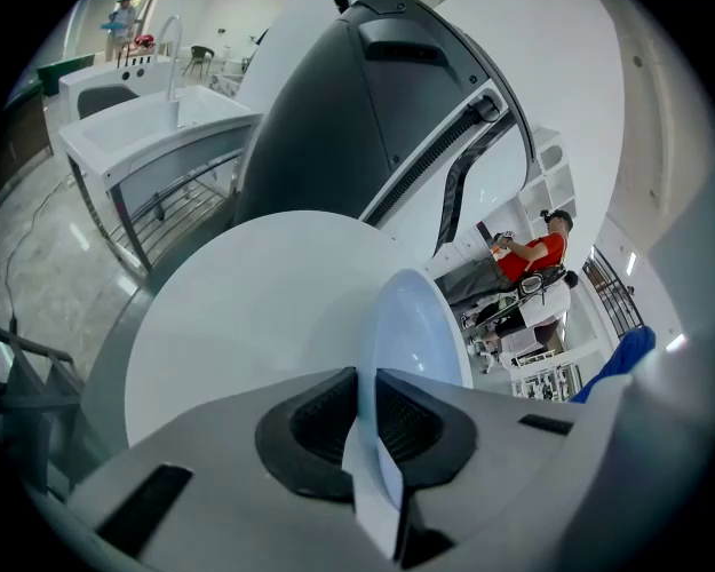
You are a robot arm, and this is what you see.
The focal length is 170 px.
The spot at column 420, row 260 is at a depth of 0.580 m.
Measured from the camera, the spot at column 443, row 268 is 1.530 m away.
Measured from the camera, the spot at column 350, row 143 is 0.293 m away.
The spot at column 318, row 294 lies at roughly 0.181 m from the camera.
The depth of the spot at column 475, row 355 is 2.093 m.
